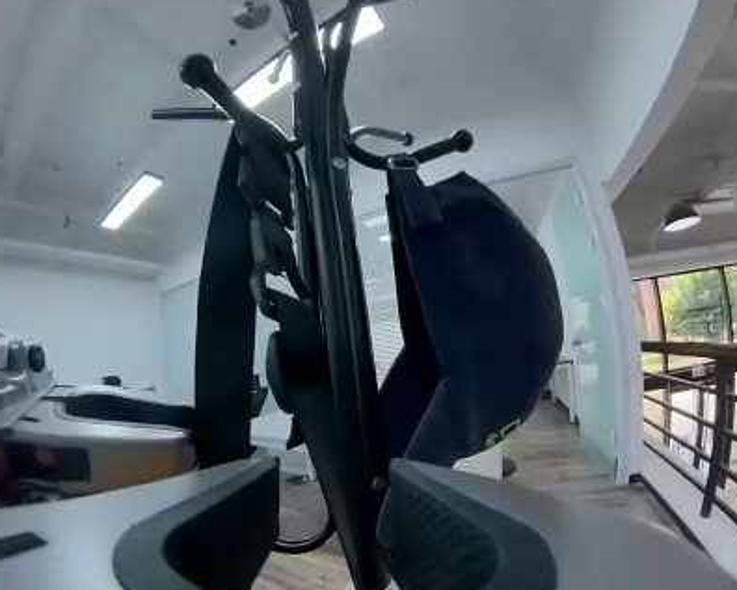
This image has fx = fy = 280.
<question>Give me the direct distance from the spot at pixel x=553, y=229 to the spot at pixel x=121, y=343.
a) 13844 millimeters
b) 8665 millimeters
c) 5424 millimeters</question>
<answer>c</answer>
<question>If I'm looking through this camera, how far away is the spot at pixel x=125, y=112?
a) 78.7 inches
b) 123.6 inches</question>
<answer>a</answer>
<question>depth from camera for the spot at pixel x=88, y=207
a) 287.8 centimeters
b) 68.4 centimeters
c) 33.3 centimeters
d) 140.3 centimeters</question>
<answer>a</answer>
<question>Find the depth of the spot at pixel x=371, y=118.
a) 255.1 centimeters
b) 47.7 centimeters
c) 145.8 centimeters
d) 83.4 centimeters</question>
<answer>a</answer>
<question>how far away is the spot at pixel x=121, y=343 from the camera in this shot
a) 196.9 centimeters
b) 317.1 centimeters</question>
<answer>b</answer>
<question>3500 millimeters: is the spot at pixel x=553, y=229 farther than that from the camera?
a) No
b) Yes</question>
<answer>a</answer>
